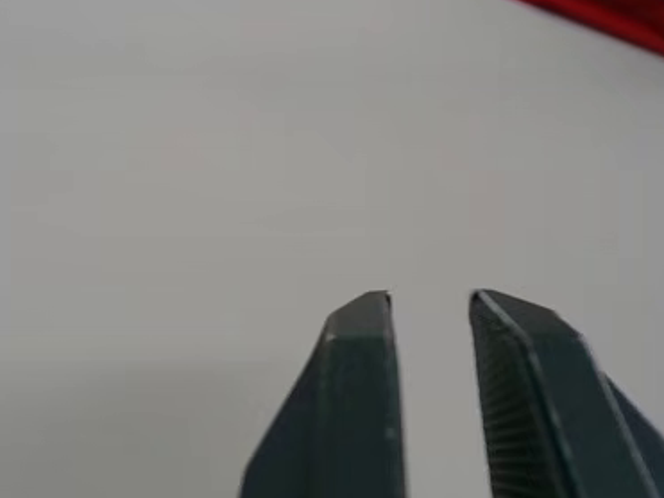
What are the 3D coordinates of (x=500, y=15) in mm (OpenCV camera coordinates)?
(75, -104, 312)

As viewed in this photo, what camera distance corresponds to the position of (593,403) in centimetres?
6.5

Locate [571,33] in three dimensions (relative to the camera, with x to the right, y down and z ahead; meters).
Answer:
(0.107, -0.096, 0.309)

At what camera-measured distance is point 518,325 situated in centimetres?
7.6

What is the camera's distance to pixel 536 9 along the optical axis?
32.7 centimetres

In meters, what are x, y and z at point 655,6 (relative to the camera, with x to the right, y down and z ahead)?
(0.152, -0.114, 0.325)

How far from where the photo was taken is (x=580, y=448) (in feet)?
0.200

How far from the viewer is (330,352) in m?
0.072

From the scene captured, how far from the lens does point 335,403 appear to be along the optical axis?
2.58 inches

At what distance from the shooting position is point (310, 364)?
3.05 inches

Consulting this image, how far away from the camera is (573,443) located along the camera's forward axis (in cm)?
6.1

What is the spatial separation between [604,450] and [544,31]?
0.279 meters

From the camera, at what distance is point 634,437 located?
0.064m
